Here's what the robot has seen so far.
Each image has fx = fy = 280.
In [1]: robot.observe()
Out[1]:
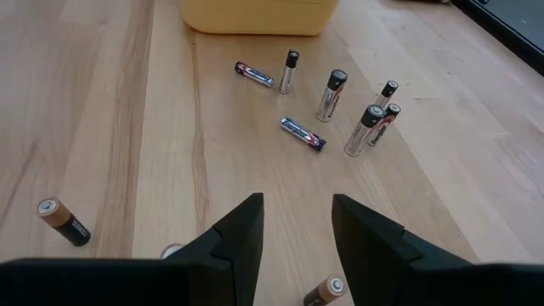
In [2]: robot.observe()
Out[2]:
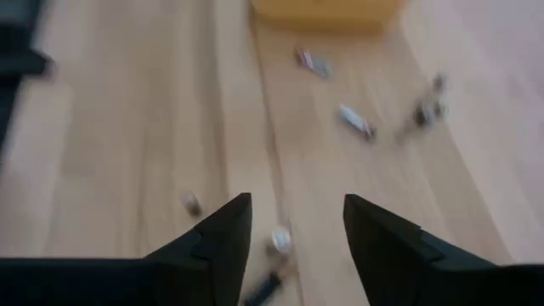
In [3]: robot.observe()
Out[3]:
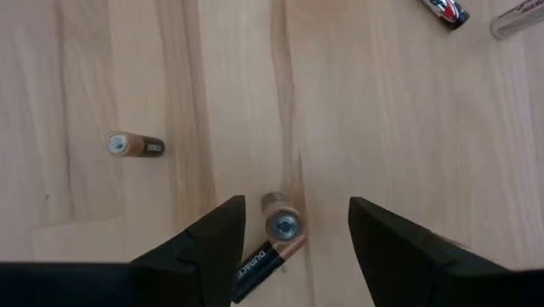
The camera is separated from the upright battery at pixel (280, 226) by 10.0cm.
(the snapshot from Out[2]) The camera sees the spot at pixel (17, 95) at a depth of 25.4cm.
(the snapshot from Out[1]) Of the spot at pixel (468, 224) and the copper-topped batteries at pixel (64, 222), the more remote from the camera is the spot at pixel (468, 224).
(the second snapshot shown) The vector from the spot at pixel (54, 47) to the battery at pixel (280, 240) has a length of 30.2cm.
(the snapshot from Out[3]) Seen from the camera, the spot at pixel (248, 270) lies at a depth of 13.5cm.
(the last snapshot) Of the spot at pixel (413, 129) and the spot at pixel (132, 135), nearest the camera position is the spot at pixel (132, 135).
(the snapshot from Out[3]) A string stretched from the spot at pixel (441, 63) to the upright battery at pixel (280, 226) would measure 13.5cm.
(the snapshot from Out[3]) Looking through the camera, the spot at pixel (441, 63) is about 15.8cm away.
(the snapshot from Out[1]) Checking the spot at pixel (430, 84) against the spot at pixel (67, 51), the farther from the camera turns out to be the spot at pixel (430, 84).
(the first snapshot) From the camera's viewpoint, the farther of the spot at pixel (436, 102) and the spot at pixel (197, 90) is the spot at pixel (436, 102).
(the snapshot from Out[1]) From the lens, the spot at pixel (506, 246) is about 20.7cm away.
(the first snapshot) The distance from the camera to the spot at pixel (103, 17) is 30.6cm.
